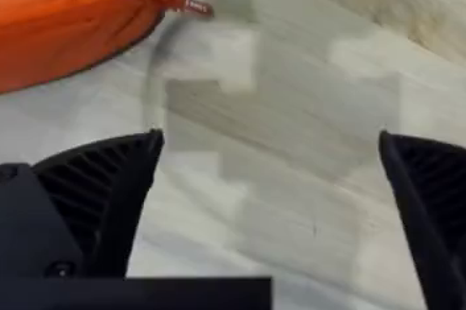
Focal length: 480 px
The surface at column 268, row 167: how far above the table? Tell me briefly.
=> Measured up from the table, the surface at column 268, row 167 is at 0.0 centimetres.
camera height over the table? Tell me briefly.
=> The lens's height over the table is 38.9 centimetres.
